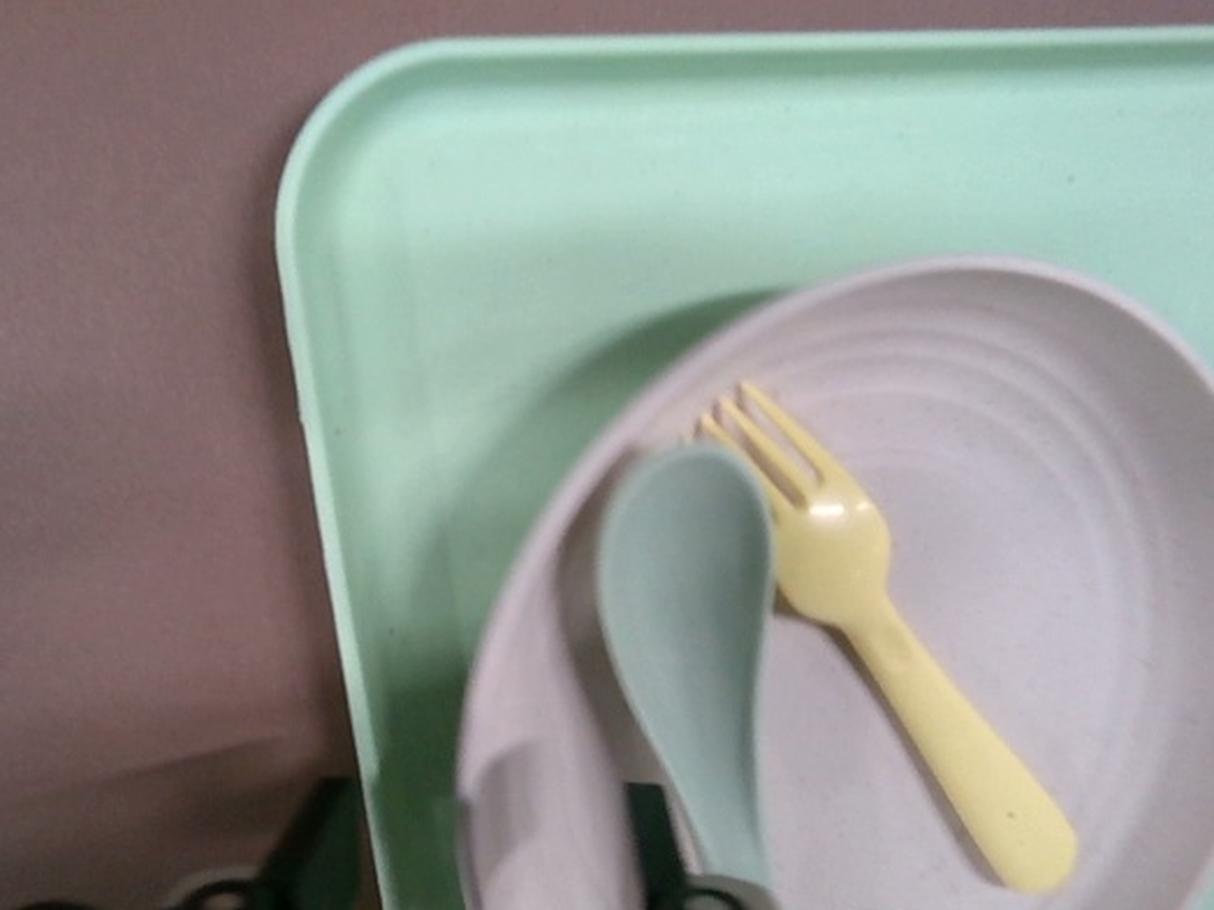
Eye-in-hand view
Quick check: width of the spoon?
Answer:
About 2.6 centimeters
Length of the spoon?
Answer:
About 7.2 centimeters
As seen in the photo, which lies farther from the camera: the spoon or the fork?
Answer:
The fork
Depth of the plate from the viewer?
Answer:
About 21.1 centimeters
